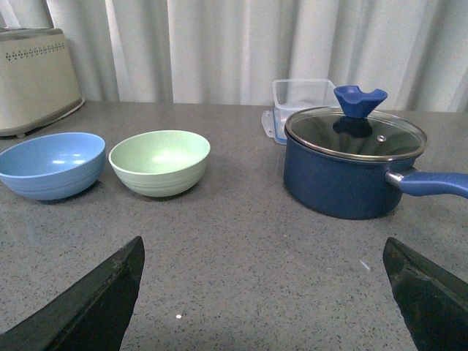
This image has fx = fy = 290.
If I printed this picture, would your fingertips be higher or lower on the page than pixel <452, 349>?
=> Higher.
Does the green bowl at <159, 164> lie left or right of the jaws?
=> Left.
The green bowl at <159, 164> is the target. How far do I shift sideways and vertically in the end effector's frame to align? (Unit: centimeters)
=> Left by 12 centimeters, down by 14 centimeters.
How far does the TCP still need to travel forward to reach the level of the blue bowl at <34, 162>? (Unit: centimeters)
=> About 30 centimeters.
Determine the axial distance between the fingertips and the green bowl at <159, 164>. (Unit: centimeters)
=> About 33 centimeters.
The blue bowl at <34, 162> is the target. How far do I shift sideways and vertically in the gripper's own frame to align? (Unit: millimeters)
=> Left by 299 millimeters, down by 120 millimeters.
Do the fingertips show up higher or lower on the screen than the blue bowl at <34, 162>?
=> Lower.
